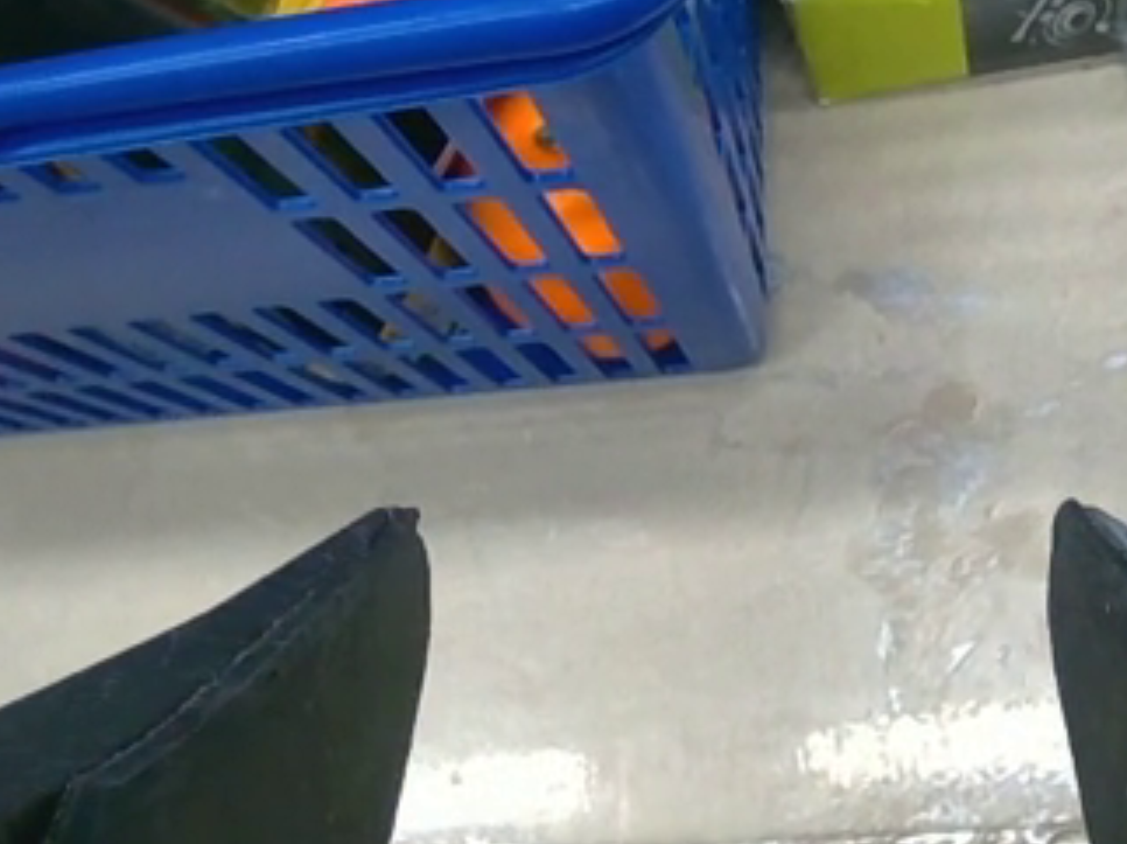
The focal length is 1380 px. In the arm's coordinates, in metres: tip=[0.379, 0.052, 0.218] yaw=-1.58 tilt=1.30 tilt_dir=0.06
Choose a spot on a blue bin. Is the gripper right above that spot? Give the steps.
Blue bin: pixel (222, 218)
Going straight down, the gripper lands at: (933, 775)
Gap right in the picture ≈ -0.109 m
Gap up in the picture ≈ 0.083 m
Picture right, in the arm's axes = (cos(yaw), sin(yaw)) = (cos(-1.58), sin(-1.58)) = (-0.009, -1.000)
Picture up, in the arm's axes = (-sin(yaw), cos(yaw)) = (1.000, -0.009)
Move = gap right × picture right + gap up × picture up = -0.109 × (-0.009, -1.000) + 0.083 × (1.000, -0.009) = (0.084, 0.108) m
New position = tip + move = (0.379, 0.052) + (0.084, 0.108) = (0.463, 0.160) m
Distance to move = √(0.084² + 0.108²) = 0.137 m
Lined up (within 0.02 m)? 0.137 ≥ 0.02, so no
